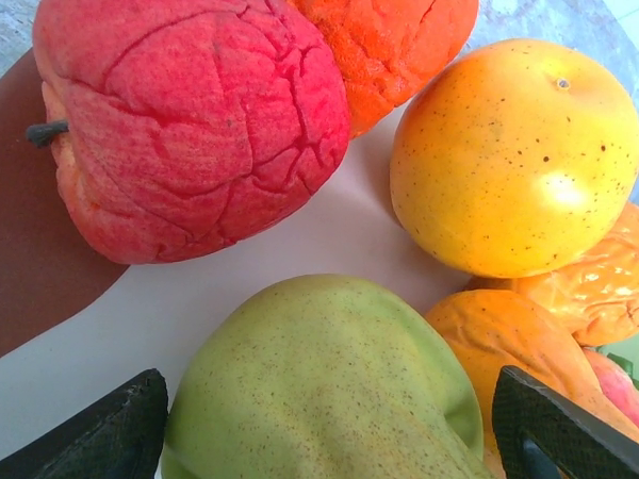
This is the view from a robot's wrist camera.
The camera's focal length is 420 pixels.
Could you estimate how far the cracked red fruit near (189, 108) is from the camera (mm)?
=> 66
is the green pear near (326, 394) closer than 40 mm to the camera
True or false?
=> False.
What's the distance to the point at (61, 258) from the camera position (mm)?
=> 99
